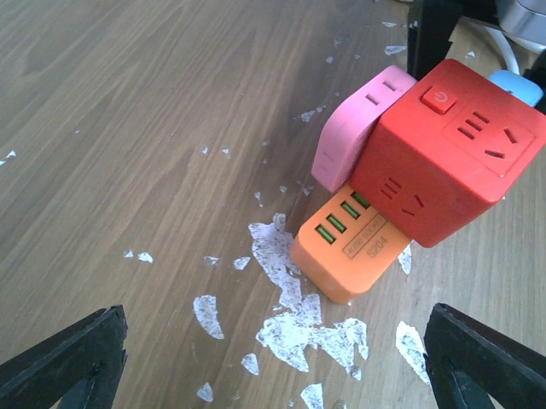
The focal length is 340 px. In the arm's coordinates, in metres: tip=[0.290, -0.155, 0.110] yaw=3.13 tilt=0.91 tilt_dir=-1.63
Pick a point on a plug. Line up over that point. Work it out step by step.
Plug: pixel (345, 246)
Spot straight below the gripper: (263, 350)
Offset right in the picture ~ 0.041 m
Offset up in the picture ~ 0.046 m
Picture right, in the arm's axes = (cos(yaw), sin(yaw)) = (cos(3.13), sin(3.13)) = (-1.000, 0.012)
Picture up, in the arm's axes = (-sin(yaw), cos(yaw)) = (-0.012, -1.000)
Move = offset right * picture right + offset up * picture up = 0.041 * (-1.000, 0.012) + 0.046 * (-0.012, -1.000) = (-0.042, -0.046) m
New position = tip + move = (0.290, -0.155) + (-0.042, -0.046) = (0.248, -0.201) m
Distance to move = sqrt((-0.042)**2 + (-0.046)**2) = 0.062 m
Already lined up (within 0.02 m)? 0.062 >= 0.02, so no
